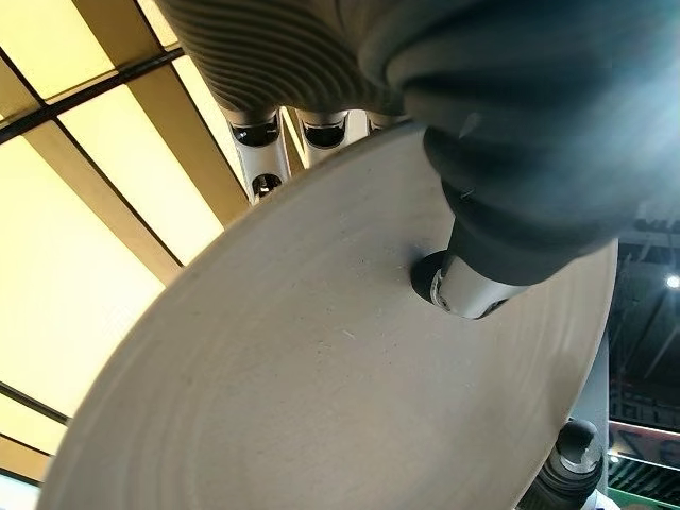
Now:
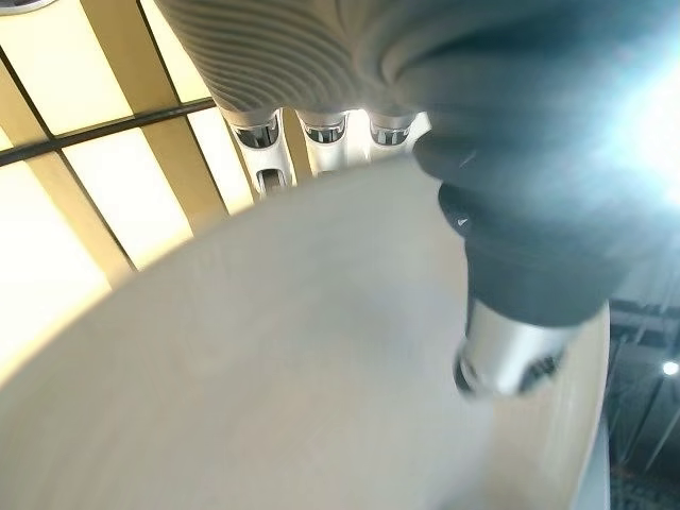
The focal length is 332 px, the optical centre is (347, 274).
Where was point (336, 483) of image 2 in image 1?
[376, 400]
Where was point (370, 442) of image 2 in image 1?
[400, 369]
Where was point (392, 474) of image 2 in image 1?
[418, 391]
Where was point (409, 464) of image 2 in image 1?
[431, 383]
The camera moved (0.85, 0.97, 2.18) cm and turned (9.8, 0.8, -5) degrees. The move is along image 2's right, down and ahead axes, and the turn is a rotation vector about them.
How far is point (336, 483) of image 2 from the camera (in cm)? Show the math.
Match in image 1: (376, 400)
Lens distortion: small
Corrected for the turn = (376, 400) rotated by (-9.8, -0.8, 5) degrees = (359, 472)
Parallax in x = 359 - 336 = 23 px
Pixels from centre = 359 - 347 = 12 px
Depth = (focal length * move right - pixels from centre * move ahead) / parallax = (332 * 0.85 - 12 * 2.18) / 23 = (282.2 - 26.16) / 23 = 256.04 / 23 = 11.1 cm
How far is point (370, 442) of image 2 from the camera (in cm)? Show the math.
Match in image 1: (400, 369)
Lens distortion: small
Corrected for the turn = (400, 369) rotated by (-9.8, -0.8, 5) degrees = (387, 438)
Parallax in x = 387 - 370 = 17 px
Pixels from centre = 387 - 347 = 40 px
Depth = (focal length * move right - pixels from centre * move ahead) / parallax = (332 * 0.85 - 40 * 2.18) / 17 = (282.2 - 87.2) / 17 = 195 / 17 = 11.5 cm
